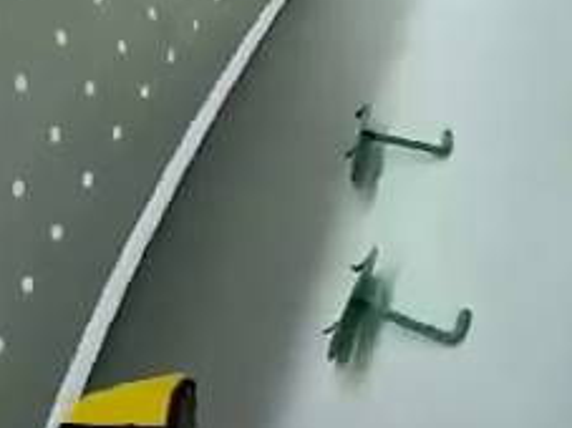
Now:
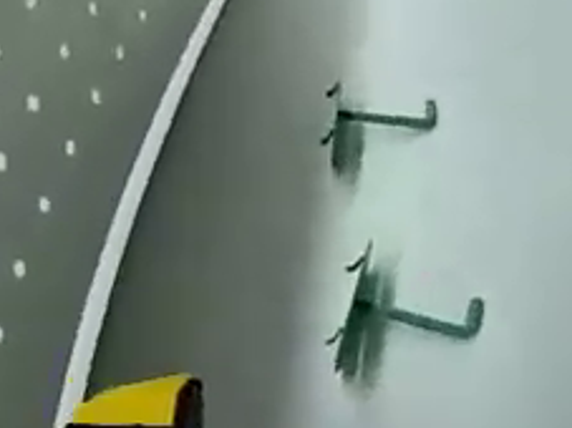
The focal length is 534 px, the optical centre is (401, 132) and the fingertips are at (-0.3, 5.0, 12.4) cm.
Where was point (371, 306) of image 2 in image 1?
[368, 306]
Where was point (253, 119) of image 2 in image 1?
[281, 138]
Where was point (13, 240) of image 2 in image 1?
[25, 258]
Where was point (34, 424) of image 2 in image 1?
out of view
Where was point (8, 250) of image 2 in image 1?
[19, 267]
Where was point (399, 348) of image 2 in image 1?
[391, 347]
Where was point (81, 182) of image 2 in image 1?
[97, 211]
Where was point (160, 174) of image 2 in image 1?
[180, 199]
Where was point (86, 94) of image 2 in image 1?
[108, 129]
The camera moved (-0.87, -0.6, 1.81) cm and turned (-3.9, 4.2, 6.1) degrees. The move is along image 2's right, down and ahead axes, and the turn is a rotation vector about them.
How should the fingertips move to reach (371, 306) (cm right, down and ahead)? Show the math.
Same point in image 1: (368, 306)
Lens distortion: small
With the camera's turn undone = (368, 306) rotated by (3.9, -4.2, -6.1) degrees = (346, 272)
Disparity in y = 272 - 306 = -34 px
Pixels from centre = 272 - 132 = 140 px
Depth = (focal length × move down - pixels from centre × move ahead) / disparity = (534 × (-0.6) - 140 × 1.81) / (-34) = (-320.4 - 253.4) / (-34) = -573.8 / (-34) = 16.9 cm
Right of the camera ≈ -1.0 cm
Down from the camera ≈ 5.7 cm
From the fingertips = (right, down, depth) - fingertips = (-1.0, 5.7, 16.9) - (-0.3, 5.0, 12.4) = (-0.7, 0.7, 4.5) cm
Between the fingers? no
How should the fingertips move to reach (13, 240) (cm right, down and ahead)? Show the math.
Same point in image 1: (25, 258)
Lens distortion: too large to triangulate
Estimated depth ≈ 14.1 cm
Right of the camera ≈ -13.0 cm
Down from the camera ≈ 3.6 cm
From the fingertips = (right, down, depth) - fingertips = (-13.0, 3.6, 14.1) - (-0.3, 5.0, 12.4) = (-12.7, -1.4, 1.7) cm
Between the fingers? no
